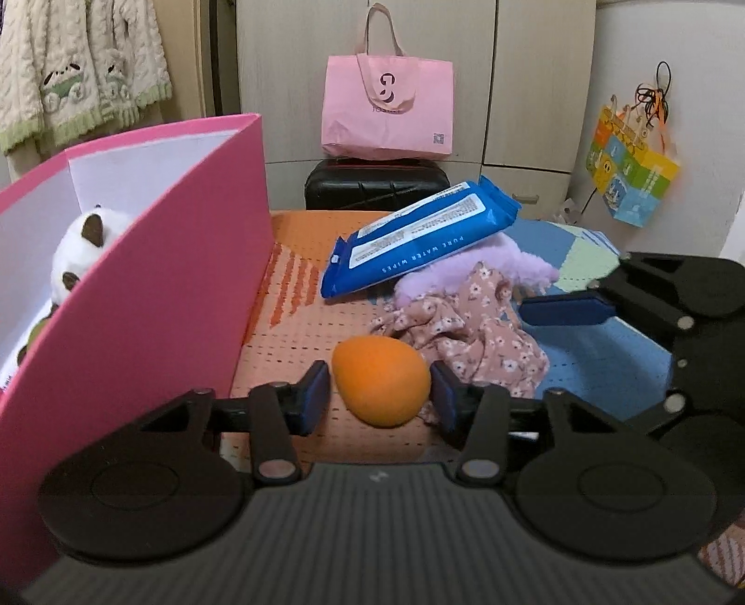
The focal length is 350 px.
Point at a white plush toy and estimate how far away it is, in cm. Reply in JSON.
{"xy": [82, 252], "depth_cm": 15.4}
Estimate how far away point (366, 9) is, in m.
0.688
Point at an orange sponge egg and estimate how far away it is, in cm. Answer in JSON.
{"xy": [380, 379], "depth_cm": 13.9}
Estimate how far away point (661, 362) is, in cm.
18.6
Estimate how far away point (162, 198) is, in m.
0.098
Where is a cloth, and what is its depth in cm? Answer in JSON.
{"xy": [466, 335], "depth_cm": 17.2}
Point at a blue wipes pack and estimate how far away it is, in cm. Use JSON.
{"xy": [419, 238], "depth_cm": 20.5}
